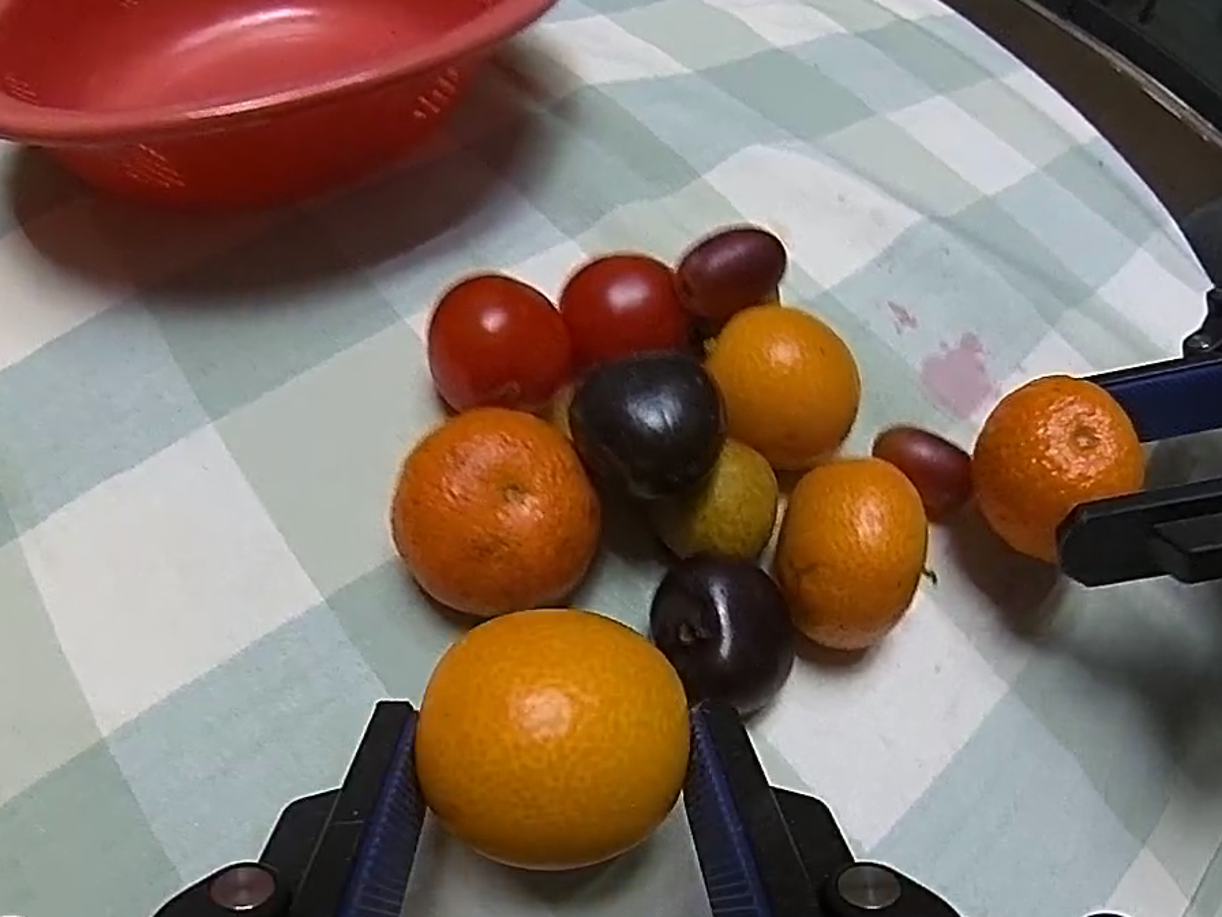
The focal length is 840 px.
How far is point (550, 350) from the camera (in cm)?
17.6
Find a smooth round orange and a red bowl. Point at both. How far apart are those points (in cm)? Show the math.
Smooth round orange: pixel (551, 719), depth ~ 10.3 cm
Red bowl: pixel (263, 36), depth ~ 26.7 cm
Offset across the image ~ 23.2 cm
Depth offset = 26.7 - 10.3 = 16.4 cm
Total distance = sqrt(offset across the image**2 + depth offset**2) = sqrt(23.2**2 + 16.4**2) = 28.4 cm
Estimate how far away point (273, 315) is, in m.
0.20
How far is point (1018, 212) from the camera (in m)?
0.26
